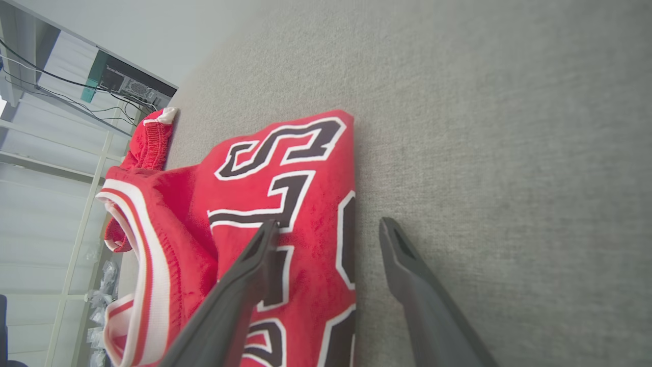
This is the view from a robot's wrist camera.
In this image, the depth of pixel (266, 120) is roughly 189 millimetres.
From the viewpoint of this photo, pixel (486, 180) is 79 millimetres away.
For pixel (170, 321) versus pixel (468, 256), the deeper object is pixel (170, 321).
From the viewpoint of this photo, pixel (155, 303) is 109 millimetres away.
Along the camera's viewing axis, pixel (280, 228) is 99 millimetres out.
